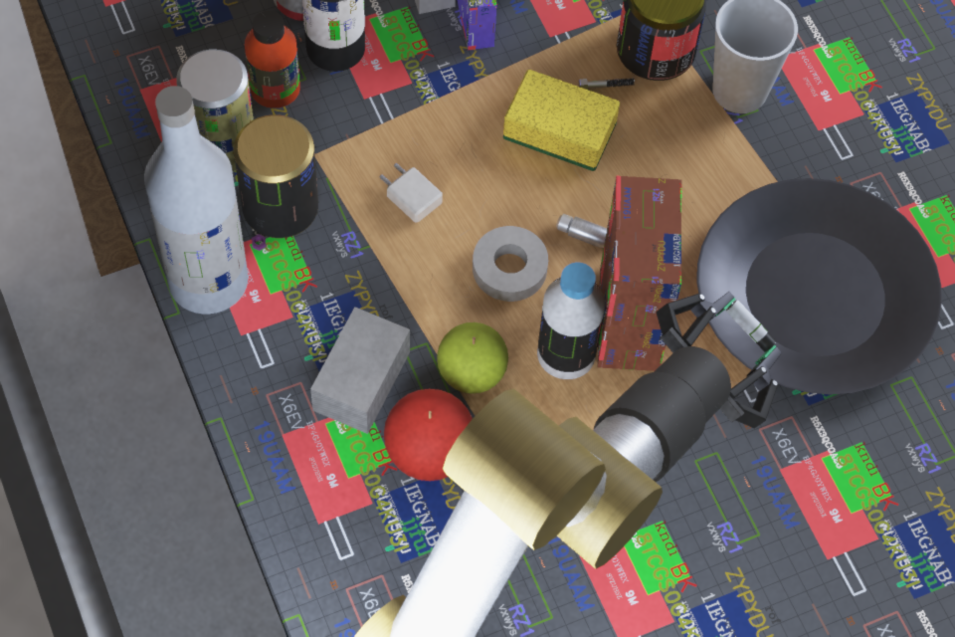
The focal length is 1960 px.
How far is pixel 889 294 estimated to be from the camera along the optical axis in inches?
73.68

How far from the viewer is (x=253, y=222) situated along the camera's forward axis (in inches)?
73.72

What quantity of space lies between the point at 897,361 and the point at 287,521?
0.581 metres

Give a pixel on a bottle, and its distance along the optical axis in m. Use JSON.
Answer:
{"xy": [571, 322], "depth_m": 1.731}

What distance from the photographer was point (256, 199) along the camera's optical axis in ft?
5.992

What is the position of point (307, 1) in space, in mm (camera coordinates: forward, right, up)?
(1892, -164, 306)

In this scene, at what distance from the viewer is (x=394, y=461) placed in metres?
1.742

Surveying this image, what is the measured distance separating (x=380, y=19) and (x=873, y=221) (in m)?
0.539

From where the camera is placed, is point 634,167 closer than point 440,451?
No

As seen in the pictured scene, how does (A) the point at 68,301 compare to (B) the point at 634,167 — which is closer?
(B) the point at 634,167

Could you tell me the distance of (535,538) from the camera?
1.369 metres

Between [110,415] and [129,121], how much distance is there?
2.601 feet

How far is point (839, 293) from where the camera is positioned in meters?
1.872

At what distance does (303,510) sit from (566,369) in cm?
27.3

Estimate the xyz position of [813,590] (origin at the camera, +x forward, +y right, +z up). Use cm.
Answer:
(173.7, 29.7, -24.1)

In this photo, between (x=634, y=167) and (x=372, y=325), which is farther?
(x=634, y=167)

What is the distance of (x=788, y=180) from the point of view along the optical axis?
1.905 m

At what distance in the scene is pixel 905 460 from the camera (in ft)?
5.900
